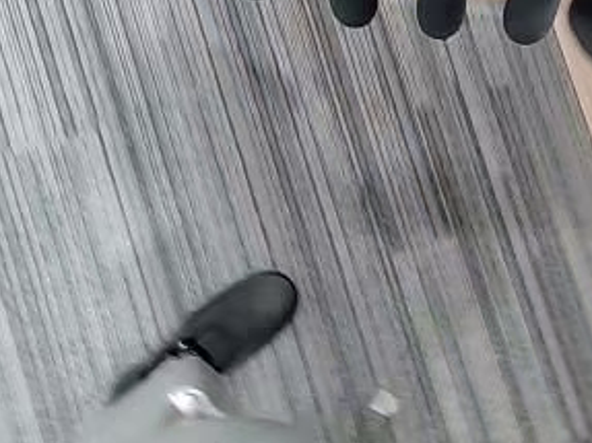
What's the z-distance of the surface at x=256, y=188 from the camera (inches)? 25.6 inches
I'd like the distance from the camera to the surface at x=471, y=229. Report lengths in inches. 26.9 inches
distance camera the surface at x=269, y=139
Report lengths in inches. 25.8 inches
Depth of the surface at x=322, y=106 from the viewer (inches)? 26.2 inches
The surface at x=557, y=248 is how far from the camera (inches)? 27.6 inches
